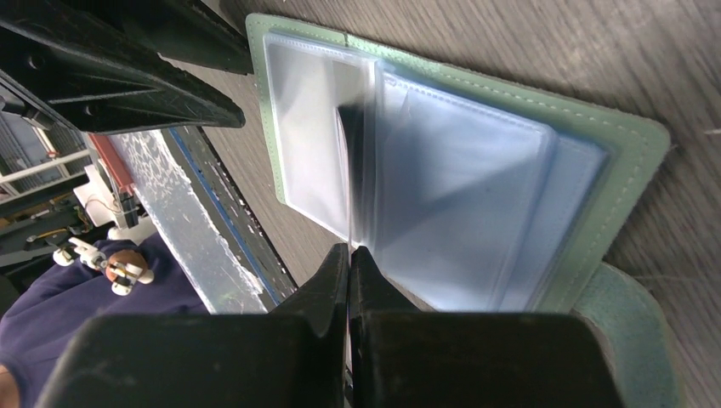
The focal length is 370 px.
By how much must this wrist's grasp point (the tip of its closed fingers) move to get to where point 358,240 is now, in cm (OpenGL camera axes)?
(0.4, 0.3, -2.1)

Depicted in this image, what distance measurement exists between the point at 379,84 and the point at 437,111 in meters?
0.024

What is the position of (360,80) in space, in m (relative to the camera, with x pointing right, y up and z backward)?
(0.002, 0.046, -0.131)

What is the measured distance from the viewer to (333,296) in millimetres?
91

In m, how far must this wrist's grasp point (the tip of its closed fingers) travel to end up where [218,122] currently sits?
0.089

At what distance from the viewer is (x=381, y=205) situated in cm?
15.1

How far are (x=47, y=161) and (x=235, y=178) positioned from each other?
3972 mm

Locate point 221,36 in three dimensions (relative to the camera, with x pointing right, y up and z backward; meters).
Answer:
(-0.061, 0.078, -0.164)

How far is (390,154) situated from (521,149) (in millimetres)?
48

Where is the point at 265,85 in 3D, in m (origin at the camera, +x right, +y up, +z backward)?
(-0.043, 0.059, -0.174)

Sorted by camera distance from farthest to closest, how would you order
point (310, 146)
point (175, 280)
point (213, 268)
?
1. point (175, 280)
2. point (213, 268)
3. point (310, 146)

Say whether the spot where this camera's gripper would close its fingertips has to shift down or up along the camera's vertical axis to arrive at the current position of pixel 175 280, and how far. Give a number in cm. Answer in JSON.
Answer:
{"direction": "down", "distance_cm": 18.2}

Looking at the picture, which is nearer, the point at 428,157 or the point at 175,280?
the point at 428,157

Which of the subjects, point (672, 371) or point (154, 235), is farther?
point (154, 235)

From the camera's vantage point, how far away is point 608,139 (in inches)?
3.35

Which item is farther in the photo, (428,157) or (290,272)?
(290,272)

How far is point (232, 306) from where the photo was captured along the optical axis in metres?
0.539

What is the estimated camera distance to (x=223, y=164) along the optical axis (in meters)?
0.300

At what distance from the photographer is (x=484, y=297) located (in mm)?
131

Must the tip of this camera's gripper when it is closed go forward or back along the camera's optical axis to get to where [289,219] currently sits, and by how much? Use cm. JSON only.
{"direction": "forward", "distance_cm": 10.0}

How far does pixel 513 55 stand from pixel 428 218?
0.200ft

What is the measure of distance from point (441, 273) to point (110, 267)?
1.063m

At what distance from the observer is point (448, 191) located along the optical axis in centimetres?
12.3

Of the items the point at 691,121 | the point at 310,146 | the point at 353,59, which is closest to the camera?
the point at 691,121

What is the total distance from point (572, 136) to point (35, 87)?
196 millimetres

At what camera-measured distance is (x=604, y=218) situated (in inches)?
3.65

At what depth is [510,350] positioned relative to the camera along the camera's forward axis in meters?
0.032
